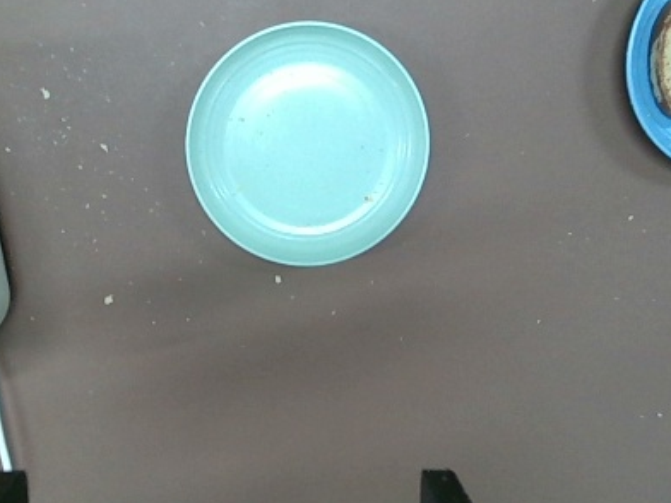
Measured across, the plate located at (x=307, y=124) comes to 0.198 metres.
